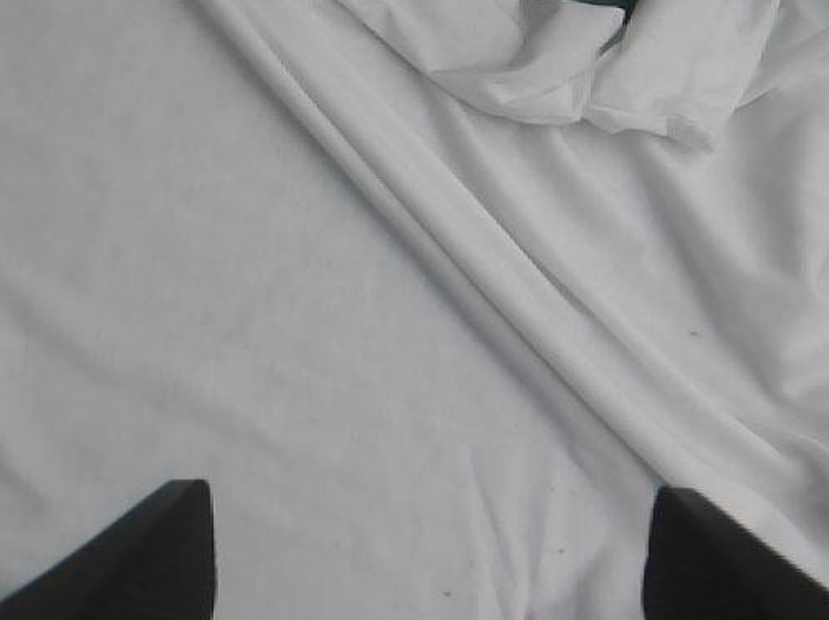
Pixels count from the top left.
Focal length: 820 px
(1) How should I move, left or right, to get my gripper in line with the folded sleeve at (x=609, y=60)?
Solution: I'm going with right.
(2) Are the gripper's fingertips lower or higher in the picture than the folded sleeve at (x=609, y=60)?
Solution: In the picture, the gripper's fingertips appear lower than the folded sleeve at (x=609, y=60).
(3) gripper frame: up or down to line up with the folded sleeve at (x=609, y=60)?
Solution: It's up.
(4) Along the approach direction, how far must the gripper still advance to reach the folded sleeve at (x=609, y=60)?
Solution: Roughly 29.1 cm ahead of the tips.
